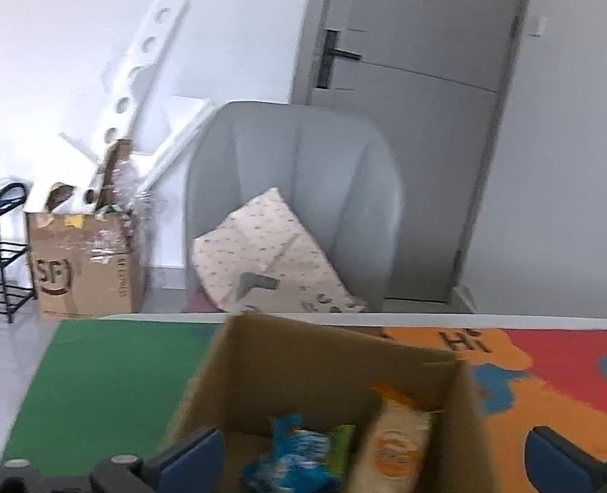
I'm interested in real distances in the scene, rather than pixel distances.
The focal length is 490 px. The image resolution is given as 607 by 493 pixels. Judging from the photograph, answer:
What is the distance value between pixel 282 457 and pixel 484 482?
4.96 inches

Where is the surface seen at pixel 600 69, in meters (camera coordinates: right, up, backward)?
(0.925, 0.614, -1.311)

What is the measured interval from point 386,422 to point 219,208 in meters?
0.79

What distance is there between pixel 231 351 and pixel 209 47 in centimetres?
165.3

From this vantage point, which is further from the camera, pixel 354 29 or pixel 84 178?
pixel 354 29

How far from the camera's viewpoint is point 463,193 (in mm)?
2059

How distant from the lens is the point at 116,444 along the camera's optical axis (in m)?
0.32

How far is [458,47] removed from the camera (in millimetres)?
1818

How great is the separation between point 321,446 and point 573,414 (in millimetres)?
276

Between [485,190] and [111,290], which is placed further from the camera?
[485,190]

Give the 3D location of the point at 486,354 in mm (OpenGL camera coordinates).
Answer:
(197, -115, -496)

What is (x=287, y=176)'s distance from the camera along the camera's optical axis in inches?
42.94

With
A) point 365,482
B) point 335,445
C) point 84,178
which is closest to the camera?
point 365,482

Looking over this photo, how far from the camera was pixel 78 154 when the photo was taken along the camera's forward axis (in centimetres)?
153.7

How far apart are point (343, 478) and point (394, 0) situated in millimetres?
1839

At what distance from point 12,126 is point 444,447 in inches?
78.45

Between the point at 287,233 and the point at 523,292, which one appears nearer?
the point at 287,233

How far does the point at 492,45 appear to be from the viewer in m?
1.82

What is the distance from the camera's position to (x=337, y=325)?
1.716ft

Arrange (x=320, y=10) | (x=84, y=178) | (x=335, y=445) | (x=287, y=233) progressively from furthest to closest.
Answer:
(x=320, y=10) → (x=84, y=178) → (x=287, y=233) → (x=335, y=445)

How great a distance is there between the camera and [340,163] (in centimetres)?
109.0

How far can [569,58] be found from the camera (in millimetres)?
1474

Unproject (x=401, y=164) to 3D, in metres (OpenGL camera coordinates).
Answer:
(0.395, 0.343, -1.981)
